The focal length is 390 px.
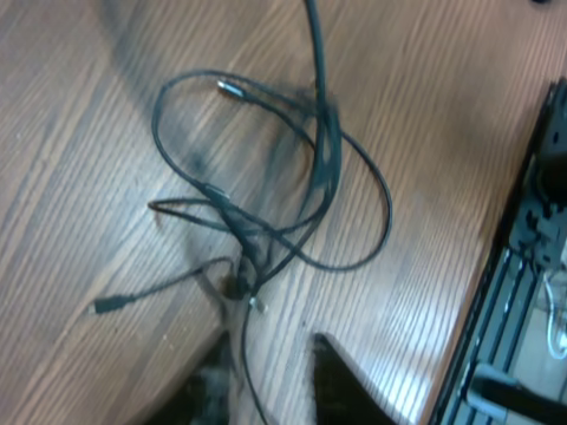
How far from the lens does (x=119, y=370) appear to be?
350 mm

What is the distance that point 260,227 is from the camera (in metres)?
0.400

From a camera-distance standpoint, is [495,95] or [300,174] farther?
[495,95]

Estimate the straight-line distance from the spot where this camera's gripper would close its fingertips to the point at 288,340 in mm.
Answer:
308

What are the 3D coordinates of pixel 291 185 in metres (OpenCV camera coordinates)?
(0.008, -0.028, 0.415)

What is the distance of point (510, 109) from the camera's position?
1.627 ft

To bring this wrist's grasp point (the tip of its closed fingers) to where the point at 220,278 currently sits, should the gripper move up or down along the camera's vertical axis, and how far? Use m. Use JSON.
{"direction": "down", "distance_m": 0.032}

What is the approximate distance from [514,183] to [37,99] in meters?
0.545

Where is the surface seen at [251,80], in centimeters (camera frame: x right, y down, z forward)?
(-3.6, -14.6, 42.5)

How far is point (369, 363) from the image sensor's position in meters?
0.401

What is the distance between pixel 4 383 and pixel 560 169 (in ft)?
1.895

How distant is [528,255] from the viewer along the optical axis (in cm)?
43.4

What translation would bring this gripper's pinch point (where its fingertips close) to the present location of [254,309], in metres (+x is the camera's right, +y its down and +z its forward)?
(-0.027, 0.064, 0.290)

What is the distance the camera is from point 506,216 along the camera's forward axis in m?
0.463

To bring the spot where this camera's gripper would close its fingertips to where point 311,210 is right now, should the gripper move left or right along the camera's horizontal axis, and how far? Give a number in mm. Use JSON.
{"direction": "right", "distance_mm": 32}

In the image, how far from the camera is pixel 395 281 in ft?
1.387

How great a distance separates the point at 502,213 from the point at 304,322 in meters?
0.279

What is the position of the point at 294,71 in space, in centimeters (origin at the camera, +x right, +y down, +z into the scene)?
(1.3, -16.1, 43.8)

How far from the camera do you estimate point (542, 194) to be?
43.4 centimetres

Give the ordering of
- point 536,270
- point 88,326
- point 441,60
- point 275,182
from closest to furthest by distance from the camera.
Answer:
point 88,326
point 275,182
point 536,270
point 441,60

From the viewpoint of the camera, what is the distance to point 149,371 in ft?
1.164

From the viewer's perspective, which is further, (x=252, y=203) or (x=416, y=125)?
(x=416, y=125)

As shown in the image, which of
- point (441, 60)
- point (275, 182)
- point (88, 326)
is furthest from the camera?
point (441, 60)

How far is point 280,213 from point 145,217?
0.447 ft

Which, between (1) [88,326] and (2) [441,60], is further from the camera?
(2) [441,60]

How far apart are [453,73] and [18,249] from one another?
0.523m
